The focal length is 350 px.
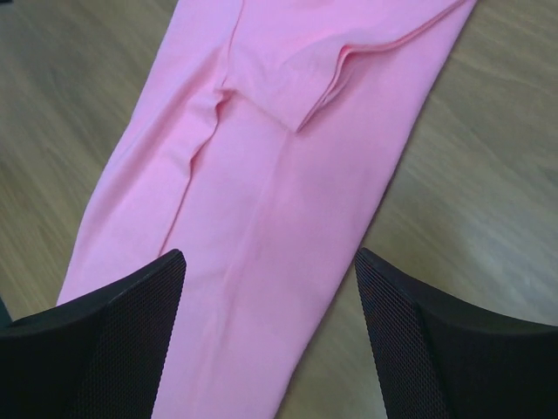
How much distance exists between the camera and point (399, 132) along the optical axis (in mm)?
231

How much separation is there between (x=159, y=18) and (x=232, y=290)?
0.263 m

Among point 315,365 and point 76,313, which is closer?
point 76,313

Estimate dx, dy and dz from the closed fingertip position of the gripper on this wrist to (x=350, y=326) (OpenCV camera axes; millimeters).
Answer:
(54, 61, 92)

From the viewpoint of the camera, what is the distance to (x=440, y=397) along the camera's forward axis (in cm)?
7.1

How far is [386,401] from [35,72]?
488mm

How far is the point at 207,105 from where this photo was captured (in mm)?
289

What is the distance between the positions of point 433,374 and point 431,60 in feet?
0.698

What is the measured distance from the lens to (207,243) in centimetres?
29.1

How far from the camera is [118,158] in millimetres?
331

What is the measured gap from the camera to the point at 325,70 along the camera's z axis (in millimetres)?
247

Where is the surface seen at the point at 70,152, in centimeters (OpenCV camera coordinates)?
(-22.8, -6.5, 36.9)

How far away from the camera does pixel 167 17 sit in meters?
0.321

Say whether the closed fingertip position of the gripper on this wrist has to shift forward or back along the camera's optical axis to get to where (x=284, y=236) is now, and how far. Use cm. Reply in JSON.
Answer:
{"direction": "forward", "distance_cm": 11.2}

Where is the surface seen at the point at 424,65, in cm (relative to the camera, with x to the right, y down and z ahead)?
(9.5, -9.7, 22.7)

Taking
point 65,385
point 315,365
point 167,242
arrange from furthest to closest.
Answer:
point 167,242
point 315,365
point 65,385

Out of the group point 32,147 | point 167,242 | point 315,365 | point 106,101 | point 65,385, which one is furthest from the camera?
point 32,147

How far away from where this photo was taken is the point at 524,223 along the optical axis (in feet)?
0.663

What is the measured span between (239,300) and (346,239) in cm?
10.0

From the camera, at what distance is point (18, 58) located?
16.25 inches

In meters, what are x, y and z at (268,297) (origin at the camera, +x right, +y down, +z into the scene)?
(-0.010, 0.066, 0.266)

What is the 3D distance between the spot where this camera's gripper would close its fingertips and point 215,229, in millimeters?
147

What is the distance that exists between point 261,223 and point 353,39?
15.0 cm

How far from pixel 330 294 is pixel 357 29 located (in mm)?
191

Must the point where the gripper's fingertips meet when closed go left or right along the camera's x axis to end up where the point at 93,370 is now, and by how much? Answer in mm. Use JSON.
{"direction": "left", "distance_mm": 39}

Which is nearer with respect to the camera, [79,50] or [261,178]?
[261,178]

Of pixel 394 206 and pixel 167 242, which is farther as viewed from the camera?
pixel 167 242
